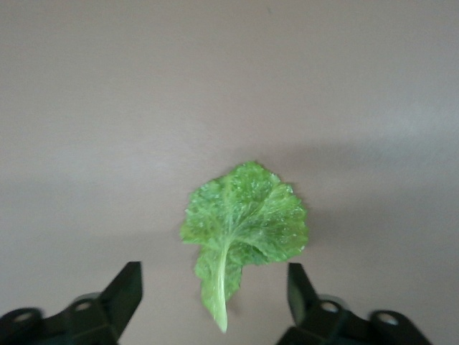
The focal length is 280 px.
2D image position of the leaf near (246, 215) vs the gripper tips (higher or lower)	higher
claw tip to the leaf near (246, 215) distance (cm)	12
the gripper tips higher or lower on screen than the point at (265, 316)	higher
